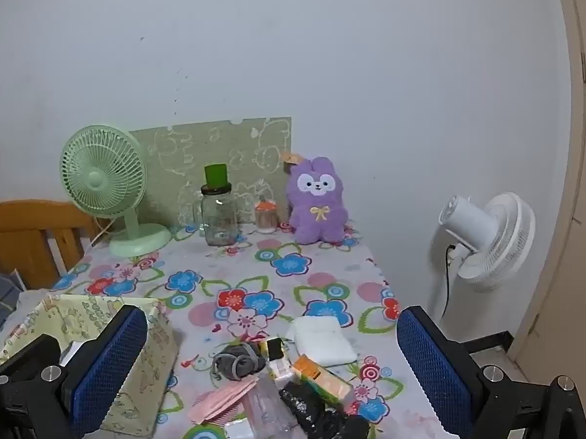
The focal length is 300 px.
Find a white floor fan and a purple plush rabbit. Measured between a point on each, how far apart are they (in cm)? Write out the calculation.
White floor fan: pixel (488, 239), depth ≈ 62.9 cm
Purple plush rabbit: pixel (318, 201), depth ≈ 68.2 cm
Offset across the image ≈ 46.0 cm
Depth offset = 68.2 − 62.9 = 5.3 cm
Distance = √(offset across the image² + depth offset²) = √(46.0² + 5.3²) = 46.3 cm
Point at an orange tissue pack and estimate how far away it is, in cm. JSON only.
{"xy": [320, 375], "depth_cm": 28.5}
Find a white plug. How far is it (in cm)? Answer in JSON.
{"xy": [240, 432], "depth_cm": 25.5}
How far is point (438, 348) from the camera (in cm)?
7.8
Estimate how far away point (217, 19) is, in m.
0.629
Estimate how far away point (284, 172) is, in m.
0.784
